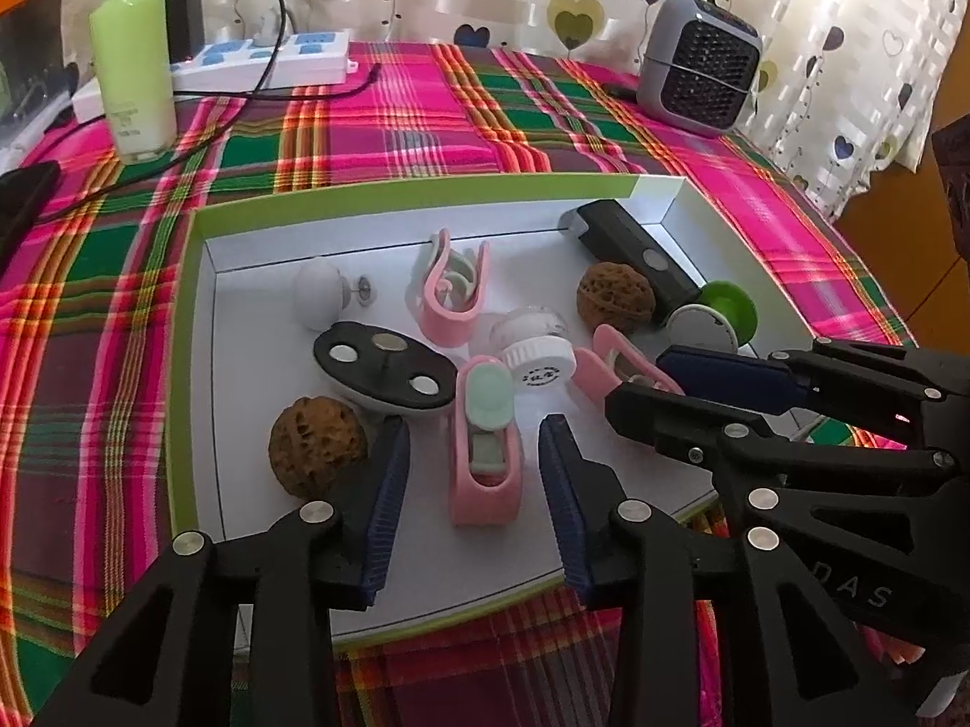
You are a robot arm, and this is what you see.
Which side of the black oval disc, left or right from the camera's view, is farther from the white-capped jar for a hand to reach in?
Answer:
Left.
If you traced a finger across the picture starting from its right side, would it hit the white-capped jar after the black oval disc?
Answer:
No.
